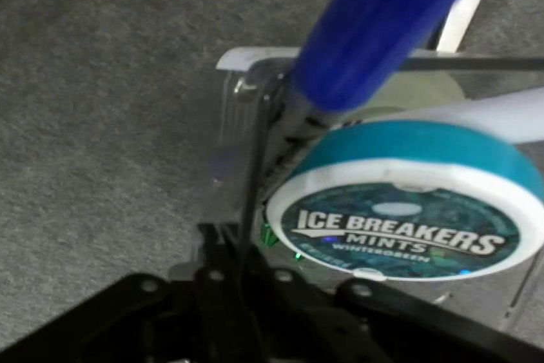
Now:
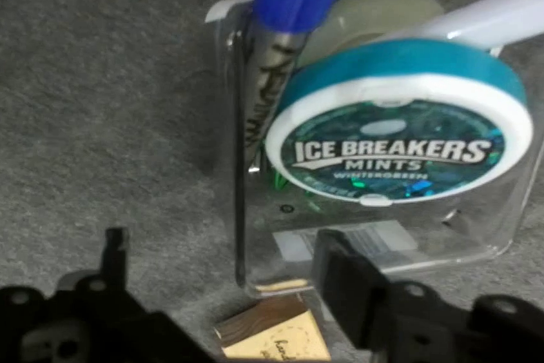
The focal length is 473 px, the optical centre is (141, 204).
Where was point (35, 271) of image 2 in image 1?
[20, 280]
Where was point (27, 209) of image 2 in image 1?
[16, 225]
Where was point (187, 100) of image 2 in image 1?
[157, 137]
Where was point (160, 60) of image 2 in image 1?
[134, 103]
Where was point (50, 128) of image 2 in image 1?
[40, 156]
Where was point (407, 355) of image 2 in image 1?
on the gripper
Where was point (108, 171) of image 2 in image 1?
[88, 195]
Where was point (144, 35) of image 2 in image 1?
[121, 82]
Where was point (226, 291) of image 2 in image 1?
hidden
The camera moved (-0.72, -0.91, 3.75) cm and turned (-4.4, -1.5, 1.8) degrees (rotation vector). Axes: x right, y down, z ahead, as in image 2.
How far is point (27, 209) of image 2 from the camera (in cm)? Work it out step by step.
Match in image 1: (16, 225)
Lens distortion: small
With the camera's turn undone = (16, 225) rotated by (4.4, 1.5, -1.8) degrees = (29, 192)
Disparity in y = 192 − 209 = -17 px
Pixels from centre = 192 − 204 = -12 px
Depth = (focal length × move down − pixels from centre × move ahead) ÷ disparity = (473 × (-0.91) − (-12) × 3.75) ÷ (-17) = (-430.43 − (-45)) ÷ (-17) = -385.43 ÷ (-17) = 22.7 cm
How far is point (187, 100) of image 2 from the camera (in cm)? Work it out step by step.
Match in image 1: (157, 137)
Lens distortion: small
With the camera's turn undone = (157, 137) rotated by (4.4, 1.5, -1.8) degrees = (167, 99)
Disparity in x = 167 − 187 = -20 px
Pixels from centre = 167 − 141 = 26 px
Depth = (focal length × move right − pixels from centre × move ahead) ÷ disparity = (473 × (-0.72) − 26 × 3.75) ÷ (-20) = (-340.56 − 97.5) ÷ (-20) = -438.06 ÷ (-20) = 21.9 cm
